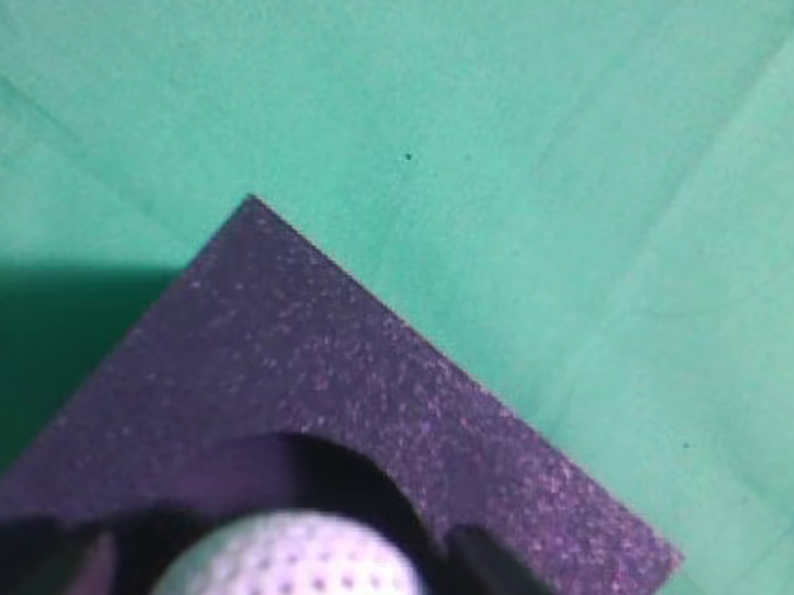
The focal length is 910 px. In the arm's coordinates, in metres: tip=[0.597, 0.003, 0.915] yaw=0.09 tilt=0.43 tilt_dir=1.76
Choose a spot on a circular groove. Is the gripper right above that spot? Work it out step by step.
Circular groove: pixel (324, 469)
Where the gripper would land: (272, 516)
Error right in the picture ~ 0.008 m
Error up in the picture ~ 0.006 m
Picture right, in the arm's axes = (cos(yaw), sin(yaw)) = (cos(0.09), sin(0.09)) = (0.996, 0.090)
Picture up, in the arm's axes = (-sin(yaw), cos(yaw)) = (-0.090, 0.996)
Move = error right * picture right + error up * picture up = 0.008 * (0.996, 0.090) + 0.006 * (-0.090, 0.996) = (0.007, 0.007) m
Goal = tip + move = (0.597, 0.003) + (0.007, 0.007) = (0.604, 0.010) m
Distance to move = sqrt(0.007**2 + 0.007**2) = 0.010 m
Lined up (within 0.02 m)? 0.010 < 0.02, so yes
